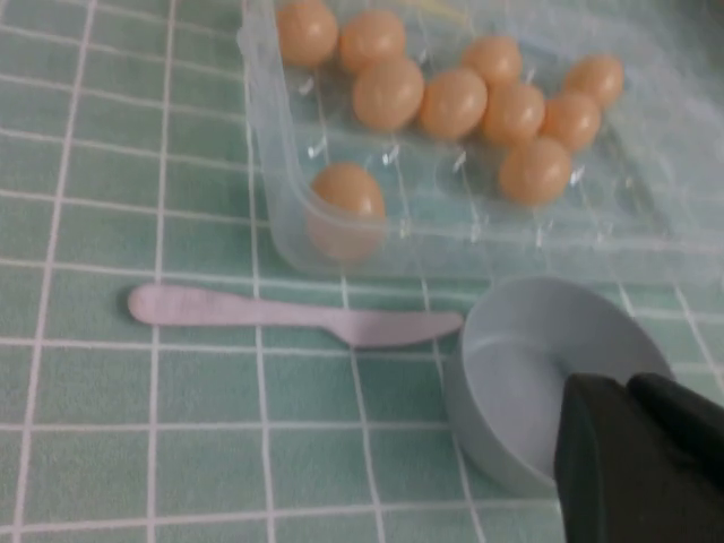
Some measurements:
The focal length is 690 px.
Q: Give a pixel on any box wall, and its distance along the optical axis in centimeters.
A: x=284, y=216, 32.8 cm
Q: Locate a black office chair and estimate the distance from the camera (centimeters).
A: I don't see a black office chair.
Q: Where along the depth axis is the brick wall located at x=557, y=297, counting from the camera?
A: I can't spot any brick wall.
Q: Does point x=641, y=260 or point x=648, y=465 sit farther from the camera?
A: The farther one is point x=641, y=260.
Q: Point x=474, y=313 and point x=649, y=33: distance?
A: I get 43.6 cm.
